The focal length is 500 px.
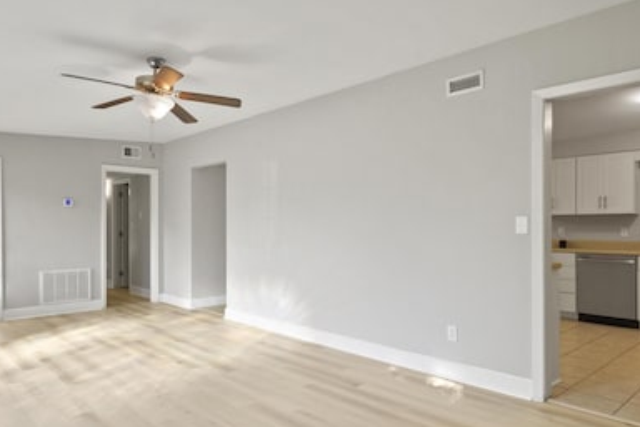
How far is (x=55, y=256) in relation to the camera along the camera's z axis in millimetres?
6775

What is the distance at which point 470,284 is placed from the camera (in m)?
3.95

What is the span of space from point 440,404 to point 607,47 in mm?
2545

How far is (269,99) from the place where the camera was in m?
5.19

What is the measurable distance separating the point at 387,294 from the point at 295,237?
4.45 ft

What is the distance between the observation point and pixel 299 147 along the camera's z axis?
5.42 m

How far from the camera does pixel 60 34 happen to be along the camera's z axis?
322cm

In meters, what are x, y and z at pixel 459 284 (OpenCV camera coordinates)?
(1.07, 0.56, 4.02)

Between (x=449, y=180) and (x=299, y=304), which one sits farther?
(x=299, y=304)

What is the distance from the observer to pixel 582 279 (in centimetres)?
663

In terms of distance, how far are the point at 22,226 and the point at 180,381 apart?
4.08 m

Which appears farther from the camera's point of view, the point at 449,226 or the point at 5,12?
the point at 449,226

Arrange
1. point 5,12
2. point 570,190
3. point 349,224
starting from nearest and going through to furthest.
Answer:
point 5,12, point 349,224, point 570,190

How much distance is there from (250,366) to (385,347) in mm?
1219

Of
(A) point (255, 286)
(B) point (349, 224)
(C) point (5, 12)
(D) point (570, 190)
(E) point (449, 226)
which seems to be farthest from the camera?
(D) point (570, 190)

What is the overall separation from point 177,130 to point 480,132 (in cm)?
432

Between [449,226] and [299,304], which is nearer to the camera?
[449,226]

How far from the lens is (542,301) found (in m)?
3.56

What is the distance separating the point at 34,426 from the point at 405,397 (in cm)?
250

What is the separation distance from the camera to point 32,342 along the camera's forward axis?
5100 mm

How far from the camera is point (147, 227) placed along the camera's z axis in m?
8.27

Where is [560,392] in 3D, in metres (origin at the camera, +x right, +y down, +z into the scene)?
(1.73, 1.30, 3.78)

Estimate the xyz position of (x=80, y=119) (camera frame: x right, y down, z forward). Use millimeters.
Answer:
(-2889, -1133, 5778)
